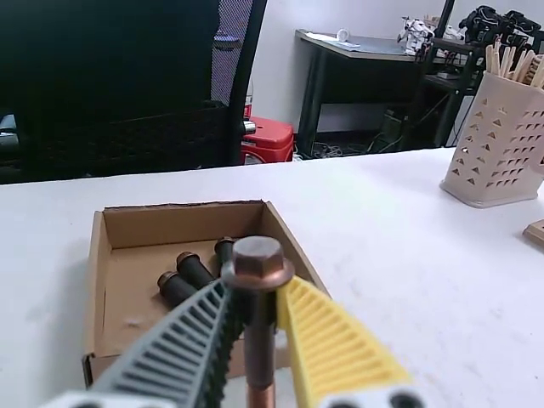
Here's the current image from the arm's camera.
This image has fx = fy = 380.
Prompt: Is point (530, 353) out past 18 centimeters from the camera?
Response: Yep

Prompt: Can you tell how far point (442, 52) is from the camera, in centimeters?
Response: 190.9 centimeters

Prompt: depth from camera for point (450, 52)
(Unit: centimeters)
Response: 188.3 centimeters

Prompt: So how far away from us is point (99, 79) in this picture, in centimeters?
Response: 67.6 centimeters

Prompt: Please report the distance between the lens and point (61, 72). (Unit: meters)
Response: 0.647 meters

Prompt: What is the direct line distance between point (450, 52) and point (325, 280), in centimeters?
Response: 192.3 centimeters

